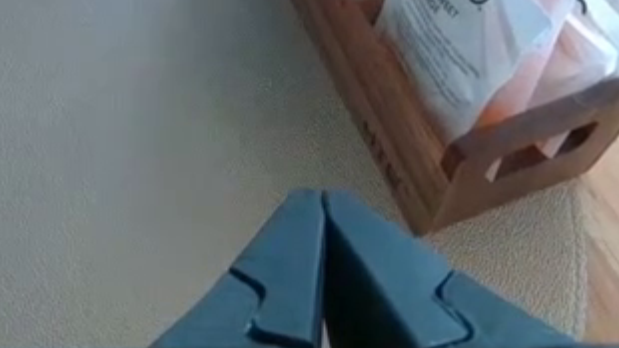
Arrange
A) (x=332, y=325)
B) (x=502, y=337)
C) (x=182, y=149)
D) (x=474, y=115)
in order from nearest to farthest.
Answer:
(x=502, y=337) < (x=332, y=325) < (x=474, y=115) < (x=182, y=149)

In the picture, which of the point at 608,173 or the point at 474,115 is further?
the point at 608,173

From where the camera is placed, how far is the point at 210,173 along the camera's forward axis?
26.7 cm

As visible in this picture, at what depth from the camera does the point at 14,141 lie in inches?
10.69

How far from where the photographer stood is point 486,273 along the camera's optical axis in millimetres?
250

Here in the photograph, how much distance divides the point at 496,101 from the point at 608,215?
80 millimetres

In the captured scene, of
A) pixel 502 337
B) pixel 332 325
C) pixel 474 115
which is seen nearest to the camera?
pixel 502 337

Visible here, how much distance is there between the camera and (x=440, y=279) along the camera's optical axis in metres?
0.075

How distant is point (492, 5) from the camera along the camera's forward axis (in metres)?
0.206

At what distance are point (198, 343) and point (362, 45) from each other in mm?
195

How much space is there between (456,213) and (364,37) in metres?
0.073

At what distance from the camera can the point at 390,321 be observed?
0.226 feet

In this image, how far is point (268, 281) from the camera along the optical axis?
2.87 inches

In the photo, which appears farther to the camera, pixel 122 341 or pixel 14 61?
pixel 14 61

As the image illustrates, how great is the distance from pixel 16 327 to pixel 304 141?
5.18 inches

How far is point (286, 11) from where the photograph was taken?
306 millimetres

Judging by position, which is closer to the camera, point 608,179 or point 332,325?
point 332,325

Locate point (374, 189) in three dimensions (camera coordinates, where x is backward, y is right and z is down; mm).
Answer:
(-266, 26, 5)

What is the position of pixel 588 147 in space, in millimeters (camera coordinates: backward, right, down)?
(-246, 102, -11)

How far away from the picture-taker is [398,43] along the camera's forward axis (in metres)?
0.244

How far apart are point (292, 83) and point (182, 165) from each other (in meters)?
0.061

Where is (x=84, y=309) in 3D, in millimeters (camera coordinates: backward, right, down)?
(-241, -83, 49)

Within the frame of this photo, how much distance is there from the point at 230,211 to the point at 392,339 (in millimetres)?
195
